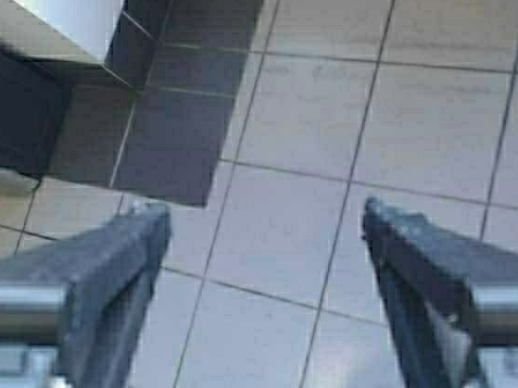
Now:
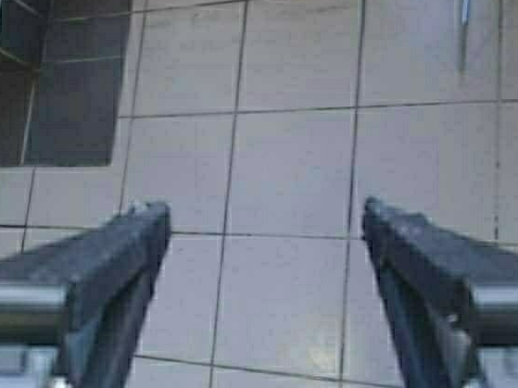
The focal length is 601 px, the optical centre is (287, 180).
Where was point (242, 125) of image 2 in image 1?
[354, 195]
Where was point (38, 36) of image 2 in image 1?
[146, 58]
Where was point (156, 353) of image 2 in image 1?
out of view
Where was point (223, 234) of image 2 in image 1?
[317, 310]
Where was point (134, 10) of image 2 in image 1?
[253, 50]
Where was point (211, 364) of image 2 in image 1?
out of view
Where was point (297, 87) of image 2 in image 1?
[422, 168]
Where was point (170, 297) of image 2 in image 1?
[249, 364]
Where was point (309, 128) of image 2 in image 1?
[429, 215]
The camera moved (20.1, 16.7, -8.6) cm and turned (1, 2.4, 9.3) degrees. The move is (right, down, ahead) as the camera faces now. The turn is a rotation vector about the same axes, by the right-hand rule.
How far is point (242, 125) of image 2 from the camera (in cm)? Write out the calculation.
In image 1: (354, 195)
Lens distortion: small
With the camera's turn undone = (354, 195) rotated by (-1, -2.4, -9.3) degrees = (331, 196)
Shift in x = 331 - 242 = 89 px
Pixels from centre = 331 - 287 = 44 px
Depth = (focal length * move right - pixels from centre * move ahead) / shift = (601 * 20.1 - 44 * (-8.6)) / 89 = (12080.1 - (-378.4)) / 89 = 12458.5 / 89 = 140.0 cm
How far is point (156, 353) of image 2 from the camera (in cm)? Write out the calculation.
In image 1: out of view, so can't triangulate
Estimated depth ~ 136.6 cm
